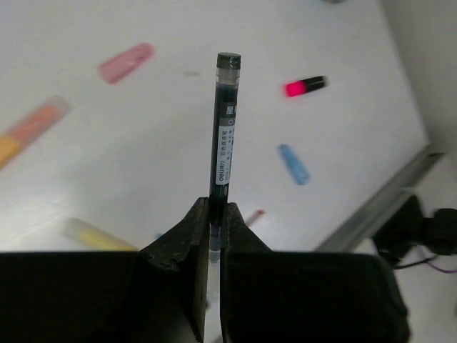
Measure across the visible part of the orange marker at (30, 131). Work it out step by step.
Actual span: about 2.7 cm
Edge pixels: (22, 121), (36, 139)
Span in pixels = sqrt((36 - 22)^2 + (139 - 121)^2) = 23 px
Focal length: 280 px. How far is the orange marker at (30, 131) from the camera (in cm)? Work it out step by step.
Distance from the camera = focal length * actual span / span in pixels = 280 * 2.7 / 23 = 32.9 cm
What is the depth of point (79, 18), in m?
0.368
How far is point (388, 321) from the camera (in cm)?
2.9
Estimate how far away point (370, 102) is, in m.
0.632
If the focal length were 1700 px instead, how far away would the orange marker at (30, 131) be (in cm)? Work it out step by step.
Distance from the camera = focal length * actual span / span in pixels = 1700 * 2.7 / 23 = 199.6 cm
